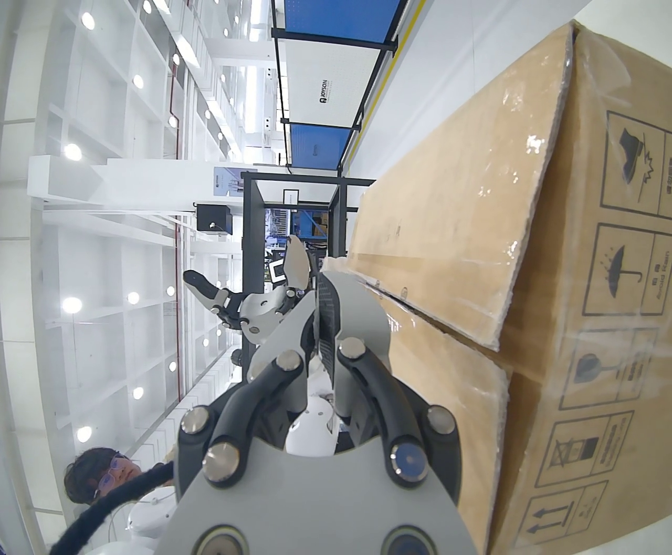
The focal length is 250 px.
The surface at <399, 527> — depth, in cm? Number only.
5.0

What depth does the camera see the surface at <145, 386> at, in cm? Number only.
406.9

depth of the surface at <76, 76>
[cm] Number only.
267.0

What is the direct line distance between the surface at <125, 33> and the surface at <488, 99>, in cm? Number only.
538.2

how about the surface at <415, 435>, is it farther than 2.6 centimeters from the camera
yes

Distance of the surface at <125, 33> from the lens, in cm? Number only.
313.1

